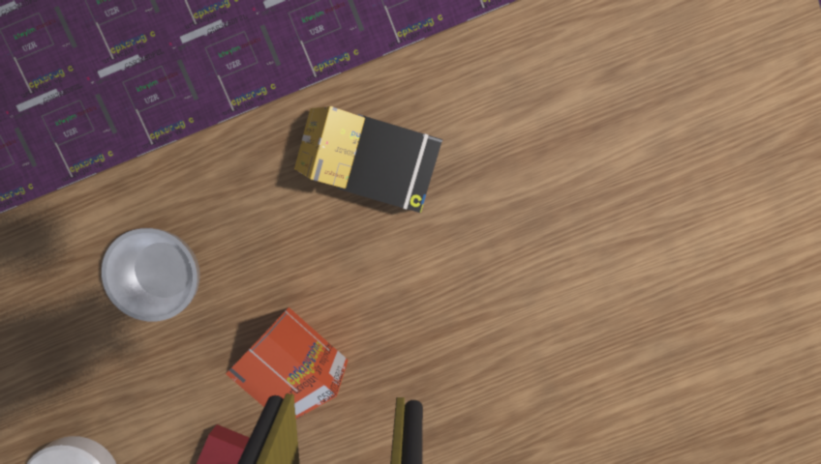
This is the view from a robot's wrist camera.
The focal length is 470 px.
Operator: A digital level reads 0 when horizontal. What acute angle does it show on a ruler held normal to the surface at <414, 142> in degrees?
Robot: 90
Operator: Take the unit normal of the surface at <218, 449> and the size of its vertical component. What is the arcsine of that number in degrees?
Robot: 90
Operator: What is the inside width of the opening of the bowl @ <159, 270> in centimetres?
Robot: 8.2
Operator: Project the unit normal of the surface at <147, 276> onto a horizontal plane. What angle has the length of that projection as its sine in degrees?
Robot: 0
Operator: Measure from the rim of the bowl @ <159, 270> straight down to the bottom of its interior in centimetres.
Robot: 2.5
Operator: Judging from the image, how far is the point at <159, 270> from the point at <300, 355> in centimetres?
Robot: 17.7
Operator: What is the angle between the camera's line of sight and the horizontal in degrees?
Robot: 83
